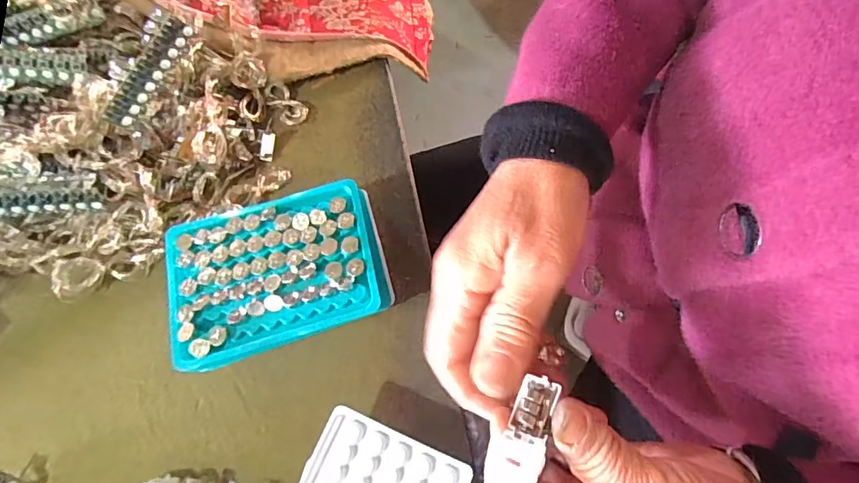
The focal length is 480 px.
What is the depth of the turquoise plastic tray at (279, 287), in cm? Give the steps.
Opposite edges: (167, 306), (381, 247)
Physical size ≈ 14.9 cm
Size in pixels = √((381 − 167)² + (306 − 247)²) = 222 px
Distance = focal length × physical size ÷ size in pixels = 480 × 14.9 ÷ 222 = 32.2 cm
